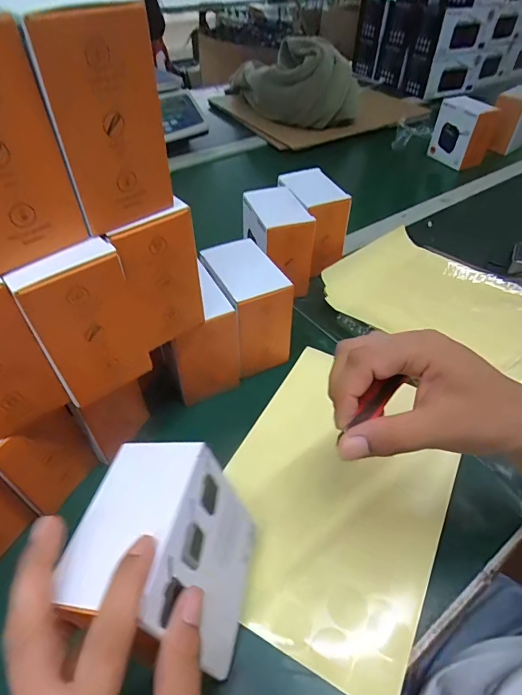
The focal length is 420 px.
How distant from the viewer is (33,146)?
212mm

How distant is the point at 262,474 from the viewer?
0.378 meters

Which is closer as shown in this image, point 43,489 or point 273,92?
point 43,489

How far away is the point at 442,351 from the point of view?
0.817 ft

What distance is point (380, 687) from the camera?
28.2cm

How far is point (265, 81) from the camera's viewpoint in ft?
2.933

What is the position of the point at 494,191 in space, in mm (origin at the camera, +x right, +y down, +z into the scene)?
(466, -311, 829)

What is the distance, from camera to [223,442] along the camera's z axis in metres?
0.465

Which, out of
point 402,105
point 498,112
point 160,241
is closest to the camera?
point 160,241

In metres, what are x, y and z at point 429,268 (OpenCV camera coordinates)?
(0.238, -0.112, 0.588)

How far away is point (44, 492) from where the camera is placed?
345 mm

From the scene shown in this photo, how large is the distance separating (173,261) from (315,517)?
9.71 inches

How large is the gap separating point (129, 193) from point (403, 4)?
4.147 ft

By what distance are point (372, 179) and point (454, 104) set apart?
0.223m

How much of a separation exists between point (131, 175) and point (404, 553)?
351 millimetres

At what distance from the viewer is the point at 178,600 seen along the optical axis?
0.218 metres

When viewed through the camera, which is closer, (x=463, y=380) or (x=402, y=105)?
(x=463, y=380)

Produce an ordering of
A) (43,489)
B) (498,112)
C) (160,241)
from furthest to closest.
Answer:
(498,112) → (43,489) → (160,241)

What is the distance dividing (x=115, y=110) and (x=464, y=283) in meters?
0.495

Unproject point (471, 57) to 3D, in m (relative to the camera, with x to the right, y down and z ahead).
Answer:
(0.615, -0.848, 1.215)

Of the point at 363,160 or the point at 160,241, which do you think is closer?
the point at 160,241

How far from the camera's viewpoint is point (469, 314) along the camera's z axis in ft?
1.796

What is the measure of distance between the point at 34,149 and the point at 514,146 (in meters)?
1.079
